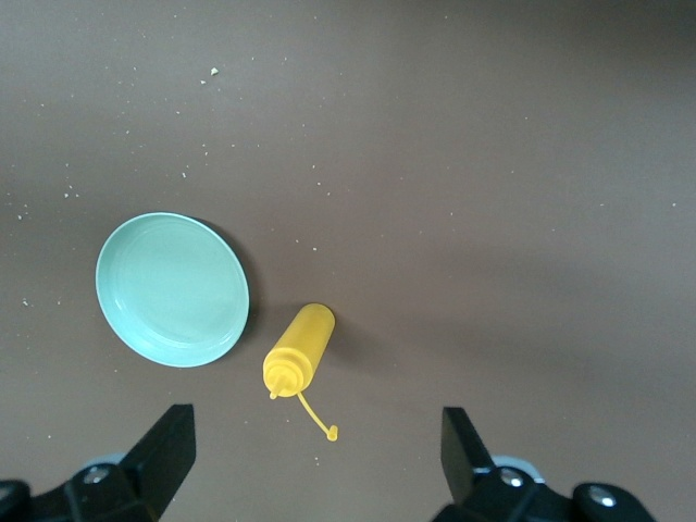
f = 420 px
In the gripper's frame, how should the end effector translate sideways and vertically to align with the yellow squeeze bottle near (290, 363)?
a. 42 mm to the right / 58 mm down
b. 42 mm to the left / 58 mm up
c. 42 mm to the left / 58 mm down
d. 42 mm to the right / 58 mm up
c

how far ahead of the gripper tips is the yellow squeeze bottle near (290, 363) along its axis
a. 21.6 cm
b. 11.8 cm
a

